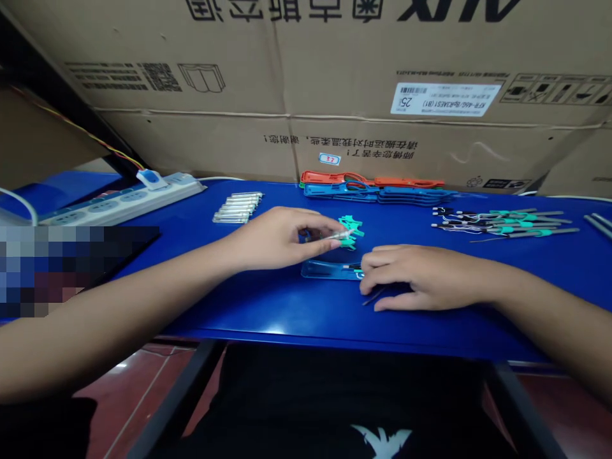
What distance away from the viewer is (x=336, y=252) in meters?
0.30

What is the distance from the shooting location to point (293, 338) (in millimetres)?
232

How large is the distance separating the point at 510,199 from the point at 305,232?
0.47 meters

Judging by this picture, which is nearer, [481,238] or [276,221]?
[276,221]

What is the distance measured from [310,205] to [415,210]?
212 millimetres

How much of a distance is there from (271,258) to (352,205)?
26.1 centimetres

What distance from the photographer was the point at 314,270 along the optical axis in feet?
0.92

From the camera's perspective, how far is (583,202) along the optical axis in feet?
1.20

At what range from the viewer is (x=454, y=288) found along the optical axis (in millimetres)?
168

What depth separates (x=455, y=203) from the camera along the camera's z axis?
381 millimetres

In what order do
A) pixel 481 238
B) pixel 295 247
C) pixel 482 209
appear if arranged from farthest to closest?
pixel 482 209 > pixel 481 238 > pixel 295 247

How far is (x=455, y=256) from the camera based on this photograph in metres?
0.18

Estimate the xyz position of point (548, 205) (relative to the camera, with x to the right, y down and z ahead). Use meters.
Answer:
(0.504, -0.067, 0.358)

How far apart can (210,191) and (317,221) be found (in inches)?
14.84

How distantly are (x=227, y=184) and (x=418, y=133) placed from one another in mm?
429

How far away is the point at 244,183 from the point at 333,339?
0.46 metres

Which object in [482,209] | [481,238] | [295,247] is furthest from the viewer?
[482,209]

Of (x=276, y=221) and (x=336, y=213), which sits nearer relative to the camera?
(x=276, y=221)

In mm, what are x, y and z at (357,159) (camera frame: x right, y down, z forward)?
(105, -186, 400)

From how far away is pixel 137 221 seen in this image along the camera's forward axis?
42.8 cm

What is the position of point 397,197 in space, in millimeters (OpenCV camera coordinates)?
(184, -86, 387)

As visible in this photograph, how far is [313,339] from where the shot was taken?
22.9cm

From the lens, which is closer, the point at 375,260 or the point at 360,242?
the point at 375,260
